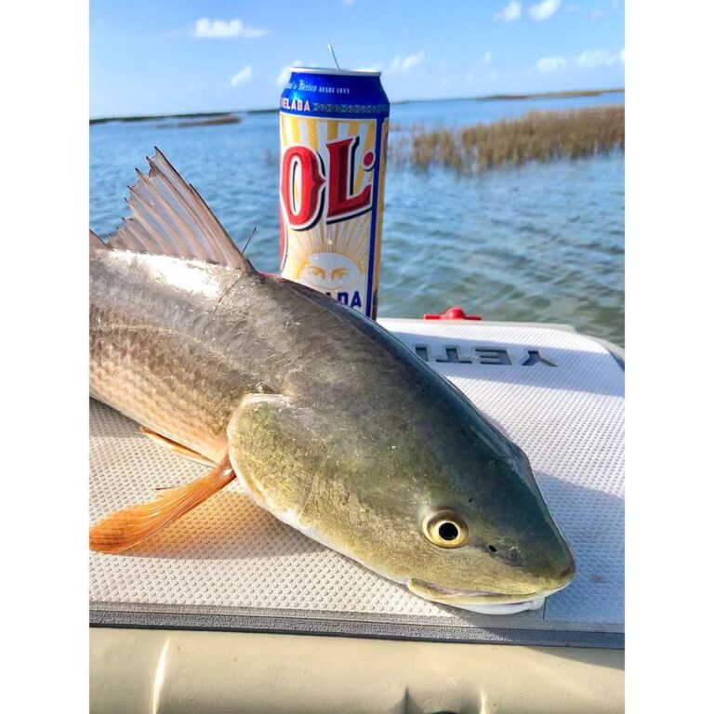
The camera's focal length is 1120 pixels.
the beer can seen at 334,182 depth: 75 cm
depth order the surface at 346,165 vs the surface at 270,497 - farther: the surface at 346,165
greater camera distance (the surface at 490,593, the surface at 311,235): the surface at 311,235
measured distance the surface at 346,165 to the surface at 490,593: 33 cm
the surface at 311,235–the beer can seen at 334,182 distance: 4 cm
